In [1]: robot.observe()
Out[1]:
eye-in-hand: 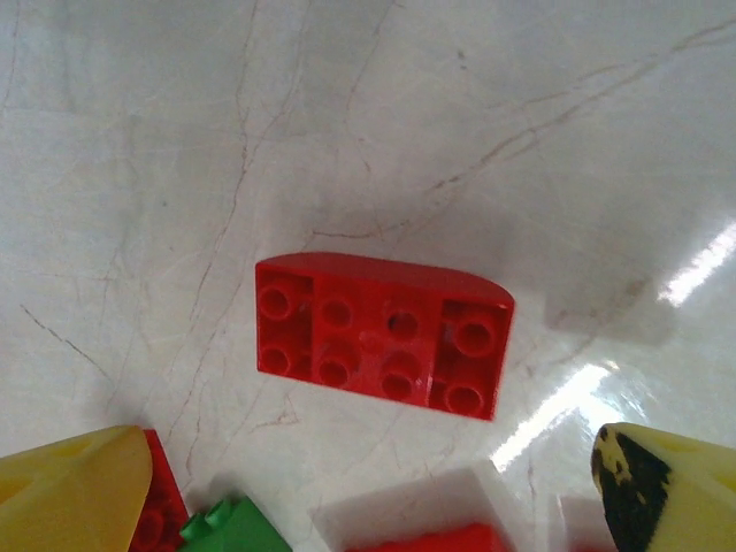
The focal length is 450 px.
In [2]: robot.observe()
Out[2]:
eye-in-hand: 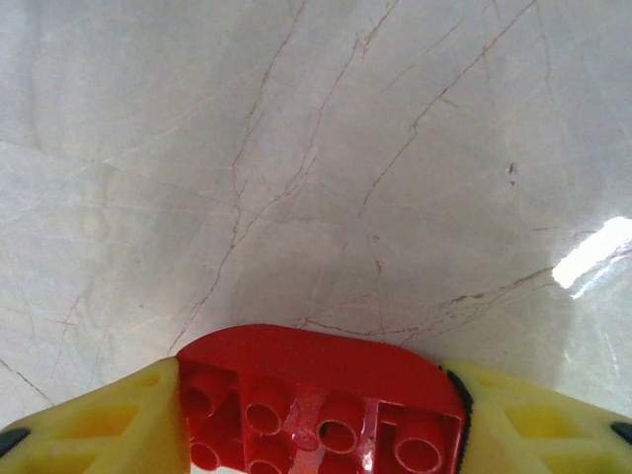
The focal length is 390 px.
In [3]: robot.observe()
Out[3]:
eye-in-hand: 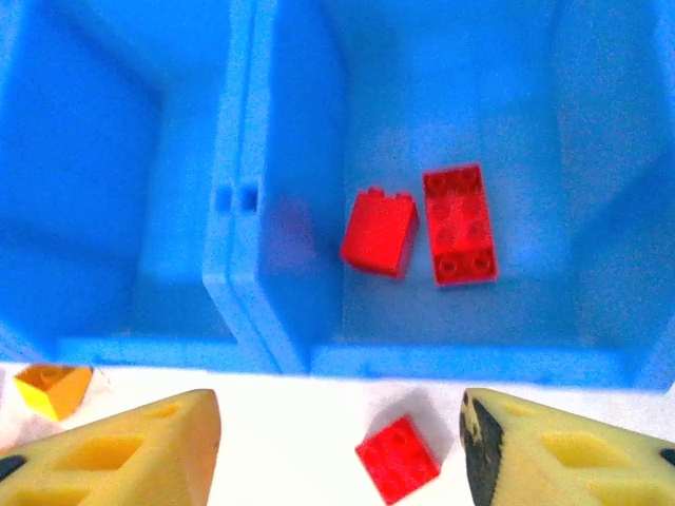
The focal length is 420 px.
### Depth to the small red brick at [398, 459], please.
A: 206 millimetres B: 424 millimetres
A: 206 millimetres

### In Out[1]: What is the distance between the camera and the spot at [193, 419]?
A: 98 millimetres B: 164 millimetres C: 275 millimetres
B: 164 millimetres

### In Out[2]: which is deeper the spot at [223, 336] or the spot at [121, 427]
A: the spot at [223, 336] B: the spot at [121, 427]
A: the spot at [223, 336]

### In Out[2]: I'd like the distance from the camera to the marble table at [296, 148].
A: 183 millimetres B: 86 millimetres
B: 86 millimetres

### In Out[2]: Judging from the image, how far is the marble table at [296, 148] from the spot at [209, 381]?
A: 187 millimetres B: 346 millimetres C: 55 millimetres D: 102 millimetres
C: 55 millimetres

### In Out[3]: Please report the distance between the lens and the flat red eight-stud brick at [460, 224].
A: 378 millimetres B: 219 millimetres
B: 219 millimetres

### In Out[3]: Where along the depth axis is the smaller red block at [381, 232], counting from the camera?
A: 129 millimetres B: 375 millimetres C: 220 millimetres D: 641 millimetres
C: 220 millimetres

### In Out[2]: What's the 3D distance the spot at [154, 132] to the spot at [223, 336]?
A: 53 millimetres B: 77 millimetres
A: 53 millimetres

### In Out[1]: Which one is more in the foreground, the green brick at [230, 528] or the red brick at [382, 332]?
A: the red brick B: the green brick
A: the red brick

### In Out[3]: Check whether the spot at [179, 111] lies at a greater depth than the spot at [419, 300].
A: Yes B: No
A: Yes

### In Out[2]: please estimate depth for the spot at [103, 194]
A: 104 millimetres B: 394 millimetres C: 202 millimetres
A: 104 millimetres

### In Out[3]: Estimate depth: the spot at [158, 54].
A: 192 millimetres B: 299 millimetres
B: 299 millimetres

